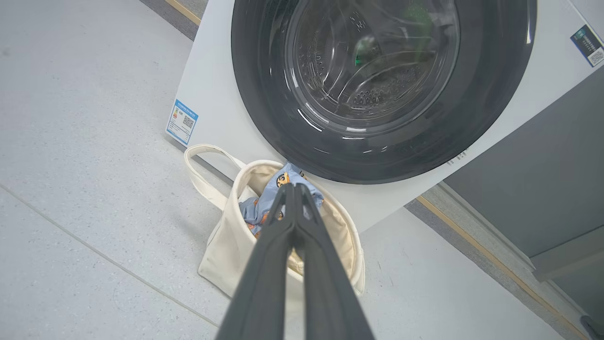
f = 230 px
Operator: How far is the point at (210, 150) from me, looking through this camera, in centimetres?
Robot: 52 cm
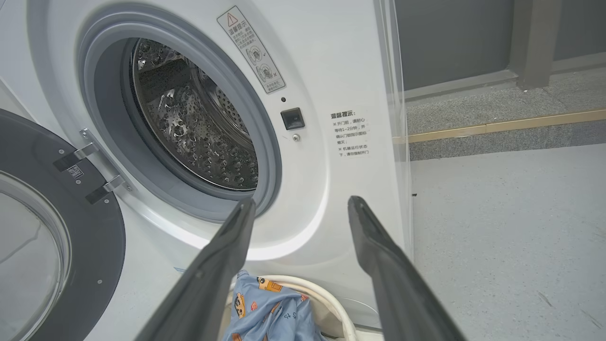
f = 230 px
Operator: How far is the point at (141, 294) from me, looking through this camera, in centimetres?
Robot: 87 cm
